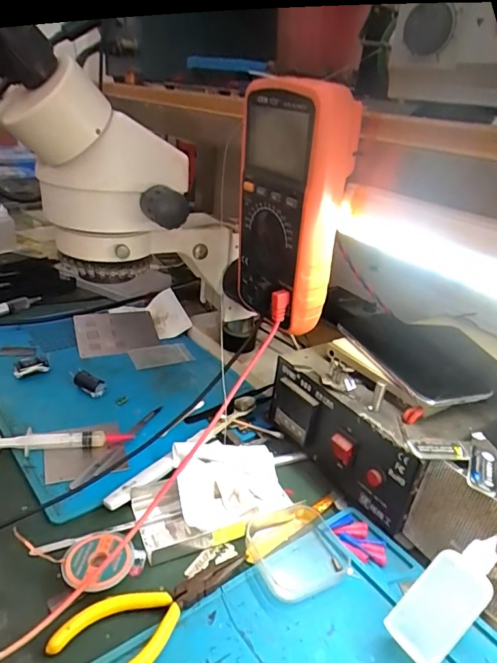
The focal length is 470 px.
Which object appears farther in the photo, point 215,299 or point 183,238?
point 215,299

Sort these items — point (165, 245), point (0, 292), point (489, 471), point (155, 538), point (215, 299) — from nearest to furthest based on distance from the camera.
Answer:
point (489, 471) → point (155, 538) → point (165, 245) → point (215, 299) → point (0, 292)

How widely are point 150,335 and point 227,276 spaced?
0.18 m

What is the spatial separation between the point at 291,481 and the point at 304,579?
0.10 metres

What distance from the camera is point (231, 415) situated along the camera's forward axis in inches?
18.51

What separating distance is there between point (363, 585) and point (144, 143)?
0.36 metres

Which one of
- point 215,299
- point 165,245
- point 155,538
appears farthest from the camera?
point 215,299

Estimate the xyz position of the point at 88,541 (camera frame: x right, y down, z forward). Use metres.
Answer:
(-0.112, 0.147, 0.328)

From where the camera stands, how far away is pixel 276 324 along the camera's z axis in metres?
0.37

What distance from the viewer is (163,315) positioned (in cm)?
64.1

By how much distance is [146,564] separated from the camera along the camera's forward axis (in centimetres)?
32.9

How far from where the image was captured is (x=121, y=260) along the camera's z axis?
41.4cm

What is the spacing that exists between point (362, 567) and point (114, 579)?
171 mm

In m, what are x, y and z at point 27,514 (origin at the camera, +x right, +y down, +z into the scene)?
(-0.161, 0.133, 0.341)

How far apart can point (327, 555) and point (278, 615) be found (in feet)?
0.20

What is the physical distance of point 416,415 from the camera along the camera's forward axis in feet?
1.19

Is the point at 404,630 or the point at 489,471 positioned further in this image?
the point at 489,471

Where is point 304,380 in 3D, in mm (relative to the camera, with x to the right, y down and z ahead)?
(50, 43, 419)

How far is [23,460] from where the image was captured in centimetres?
40.0

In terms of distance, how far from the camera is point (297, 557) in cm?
34.3

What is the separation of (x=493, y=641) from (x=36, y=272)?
2.337 feet

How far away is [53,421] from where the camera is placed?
46.6 centimetres

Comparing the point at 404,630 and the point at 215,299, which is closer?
the point at 404,630
